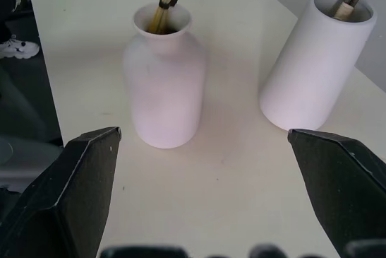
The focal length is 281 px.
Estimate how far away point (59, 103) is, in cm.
33.3
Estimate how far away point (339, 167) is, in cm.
7.4
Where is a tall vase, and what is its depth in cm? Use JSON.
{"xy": [316, 66], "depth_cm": 25.3}
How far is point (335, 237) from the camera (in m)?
0.077
